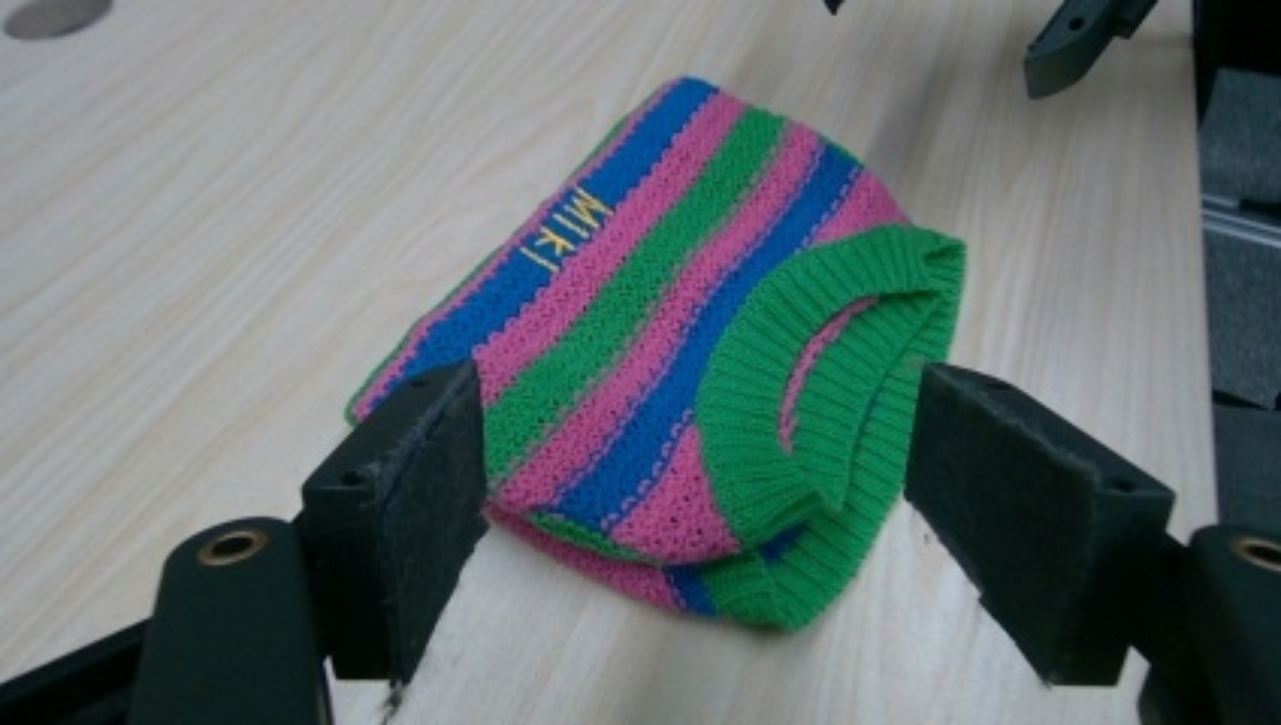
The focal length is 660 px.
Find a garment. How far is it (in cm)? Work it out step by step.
Pixel: (699, 324)
Opposite edges: (521, 230), (896, 495)
Span in pixels = sqrt((896 - 521)**2 + (495 - 230)**2) = 459 px
Actual span ~ 13.3 cm
Depth = focal length * actual span / span in pixels = 660 * 13.3 / 459 = 19.1 cm
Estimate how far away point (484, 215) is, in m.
0.244
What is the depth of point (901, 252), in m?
0.206
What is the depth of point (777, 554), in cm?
16.7
